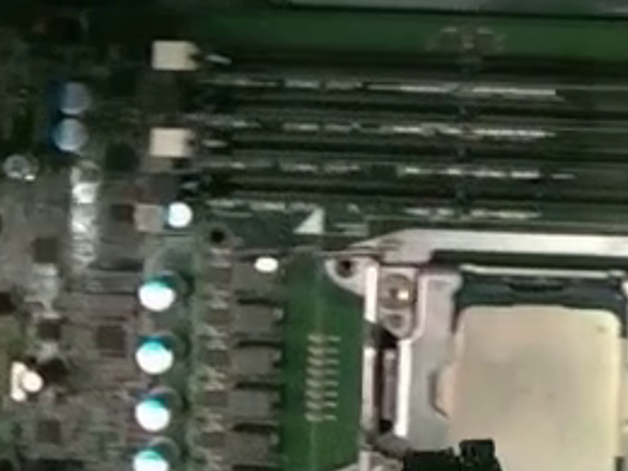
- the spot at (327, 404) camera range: 243mm
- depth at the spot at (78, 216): 244mm
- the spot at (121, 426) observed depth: 249mm
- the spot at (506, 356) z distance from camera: 230mm
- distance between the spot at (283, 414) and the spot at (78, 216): 70mm
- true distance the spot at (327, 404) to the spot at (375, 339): 21mm
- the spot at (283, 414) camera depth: 244mm
